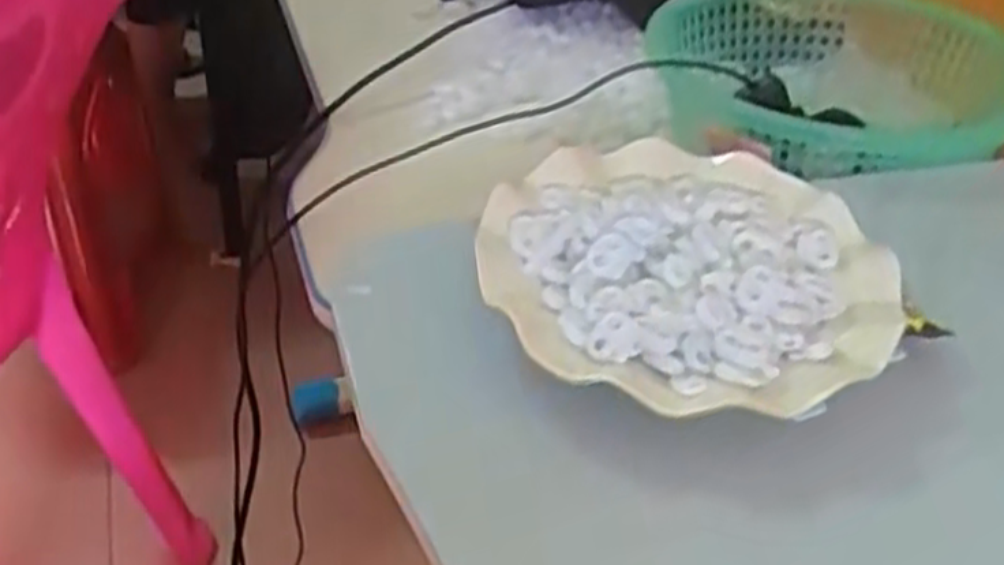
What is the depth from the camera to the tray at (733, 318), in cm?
46.7
